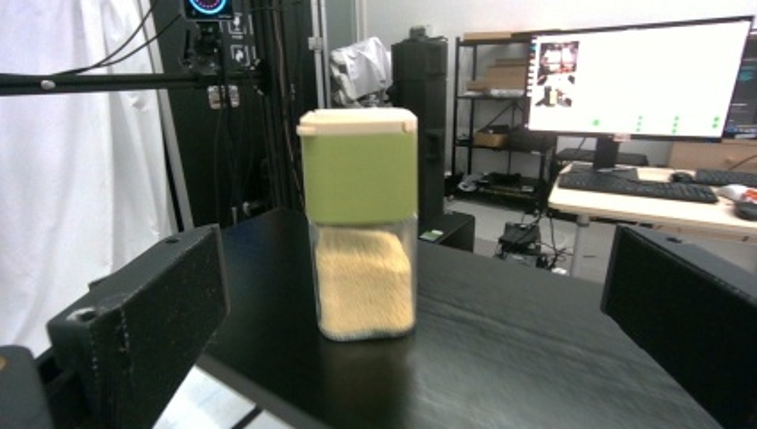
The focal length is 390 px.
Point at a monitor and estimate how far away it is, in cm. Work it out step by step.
Pixel: (634, 81)
Endpoints: (635, 26), (644, 137)
Span in the image = √((644 - 635)² + (137 - 26)²) = 111 px
Real span ≈ 35.1 cm
Depth = focal length · real span / span in the image = 390 · 35.1 / 111 = 123.3 cm
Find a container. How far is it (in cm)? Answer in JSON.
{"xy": [357, 140], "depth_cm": 19.1}
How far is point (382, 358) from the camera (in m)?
0.213
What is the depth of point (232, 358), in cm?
21.6
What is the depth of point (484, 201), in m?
3.076
